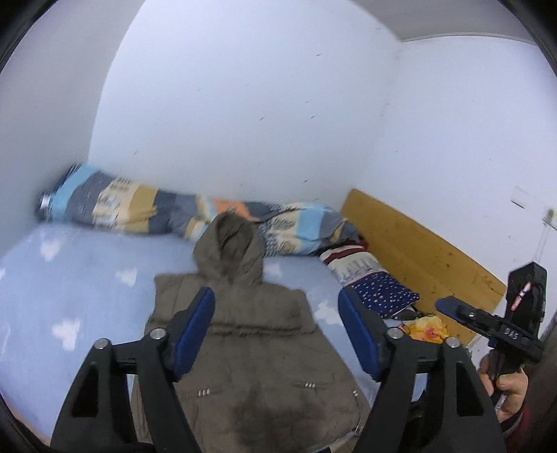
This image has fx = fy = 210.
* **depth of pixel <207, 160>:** 121.6 cm
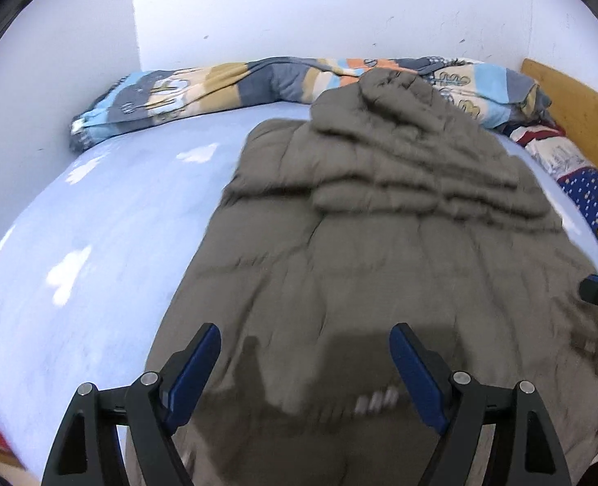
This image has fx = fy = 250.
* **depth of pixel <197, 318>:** 14.9 cm
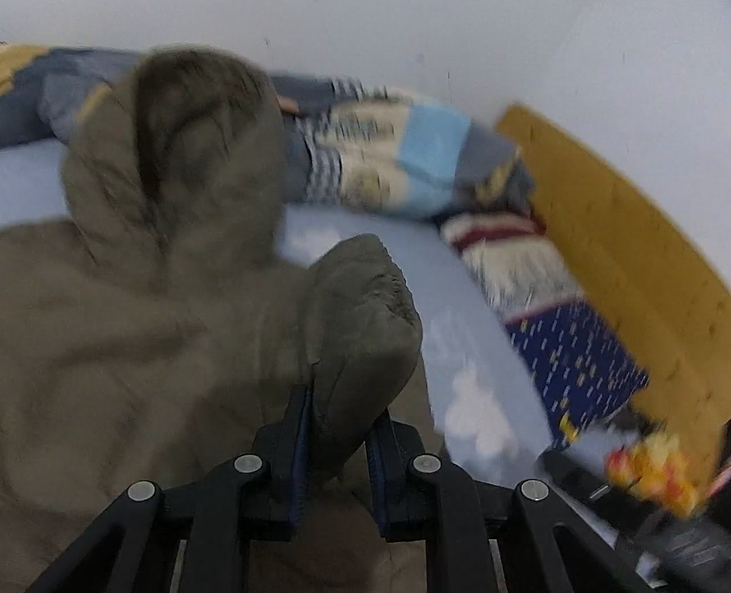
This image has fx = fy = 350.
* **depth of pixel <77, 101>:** 32.8 cm
